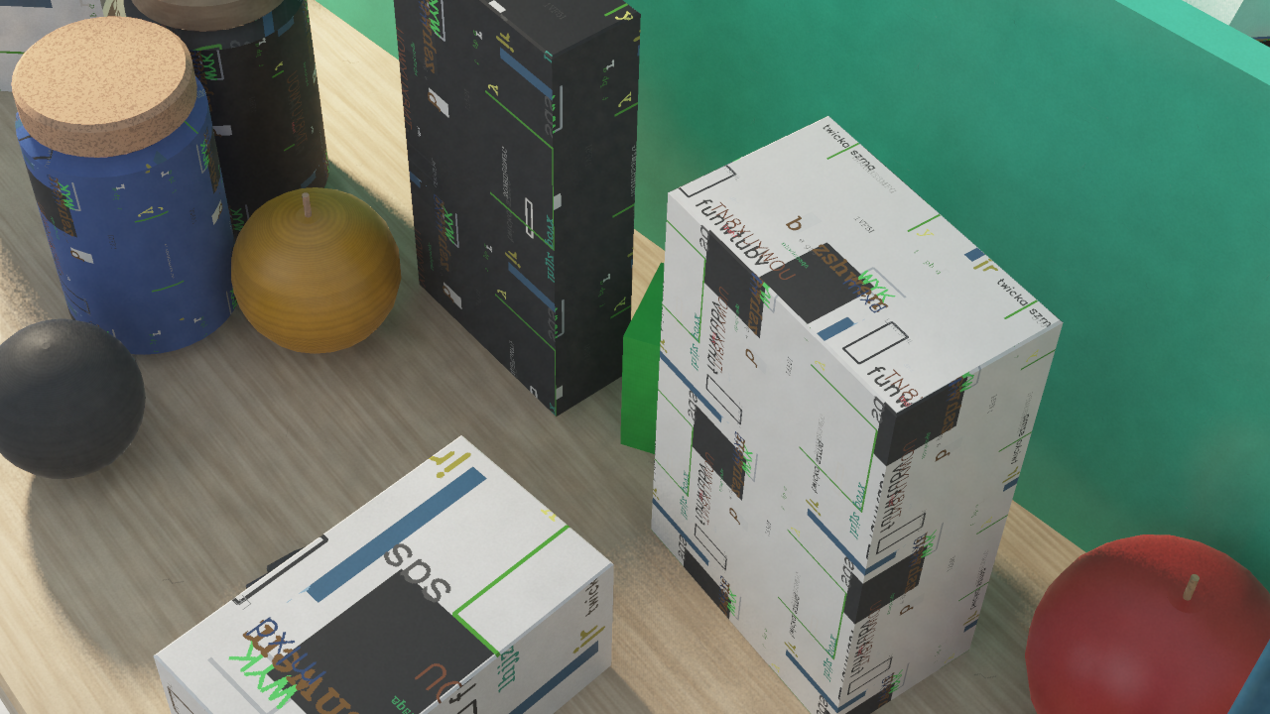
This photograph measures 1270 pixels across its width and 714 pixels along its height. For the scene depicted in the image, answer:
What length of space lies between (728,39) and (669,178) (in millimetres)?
87

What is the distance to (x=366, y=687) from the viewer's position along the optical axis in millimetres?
562

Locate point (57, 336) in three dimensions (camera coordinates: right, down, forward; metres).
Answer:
(-0.199, -0.007, 0.655)

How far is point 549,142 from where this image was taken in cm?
60.7

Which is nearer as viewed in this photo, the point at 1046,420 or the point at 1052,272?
the point at 1052,272

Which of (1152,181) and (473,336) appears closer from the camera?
(1152,181)

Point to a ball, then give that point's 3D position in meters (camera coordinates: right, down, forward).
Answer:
[67, 399], at (-0.193, 0.014, 0.646)

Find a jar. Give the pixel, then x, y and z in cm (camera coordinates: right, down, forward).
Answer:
(127, 180), at (-17.4, -6.0, 65.2)

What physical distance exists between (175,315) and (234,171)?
6.7cm

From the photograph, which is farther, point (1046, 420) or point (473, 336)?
point (473, 336)

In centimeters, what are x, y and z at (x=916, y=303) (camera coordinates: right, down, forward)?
(7.7, -1.5, 52.3)

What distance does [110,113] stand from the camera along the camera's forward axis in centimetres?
64.0

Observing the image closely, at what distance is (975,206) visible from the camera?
617mm

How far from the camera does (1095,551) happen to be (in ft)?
1.964

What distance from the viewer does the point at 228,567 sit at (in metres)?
0.661

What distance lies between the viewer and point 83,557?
663mm

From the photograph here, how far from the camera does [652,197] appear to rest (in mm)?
754

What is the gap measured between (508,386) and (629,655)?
0.127 meters

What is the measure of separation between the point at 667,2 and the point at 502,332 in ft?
0.447
